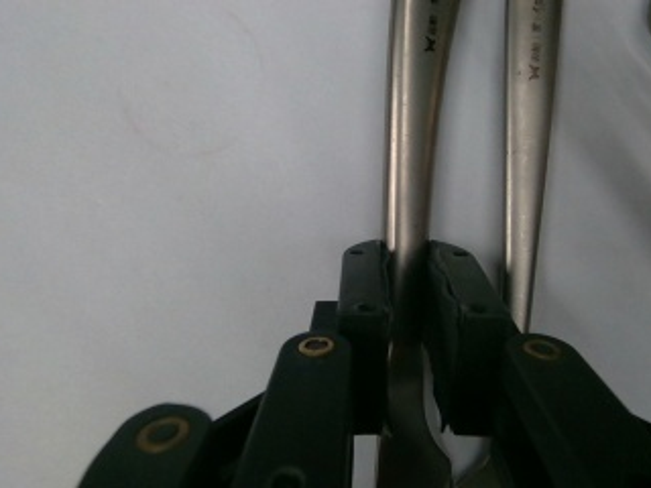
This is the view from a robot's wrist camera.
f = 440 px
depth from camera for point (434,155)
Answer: Roughly 0.098 metres from the viewpoint.
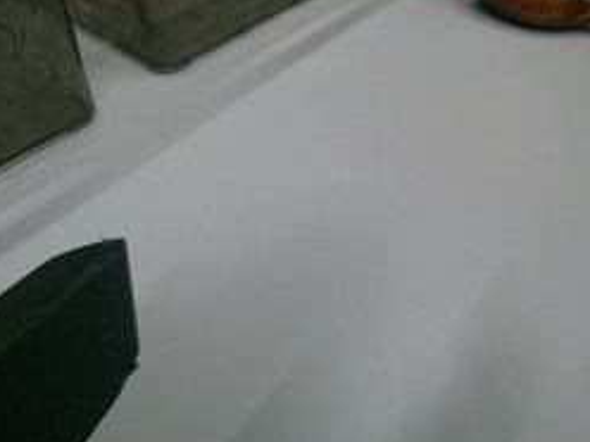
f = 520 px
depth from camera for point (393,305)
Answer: Roughly 0.152 metres from the viewpoint.
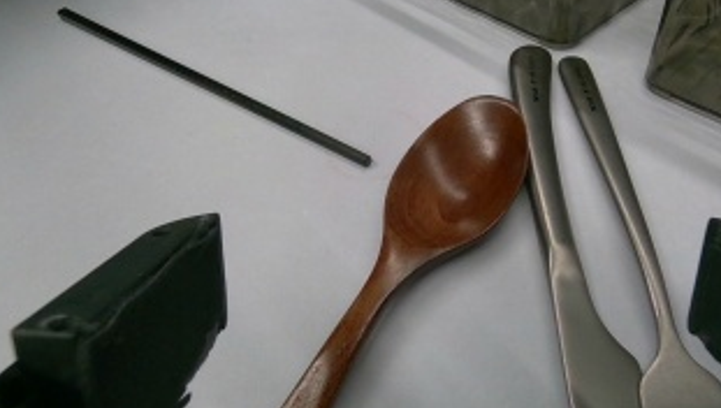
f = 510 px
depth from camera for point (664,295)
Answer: Roughly 0.133 metres from the viewpoint.
